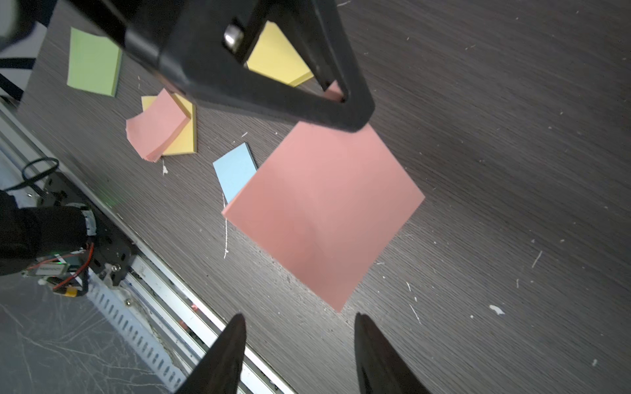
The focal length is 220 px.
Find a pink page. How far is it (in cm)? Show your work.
Position in the image: (329, 199)
Opposite edges: (280, 262), (382, 141)
Size in the image = √((382 - 280)² + (262 - 141)²) = 158 px
Actual size ≈ 7.4 cm
Depth = focal length × actual size / size in the image = 220 × 7.4 / 158 = 10.3 cm
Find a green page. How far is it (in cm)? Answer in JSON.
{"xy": [95, 54], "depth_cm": 32.9}
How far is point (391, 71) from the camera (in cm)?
23.2
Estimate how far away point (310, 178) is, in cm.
10.0
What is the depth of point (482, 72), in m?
0.21
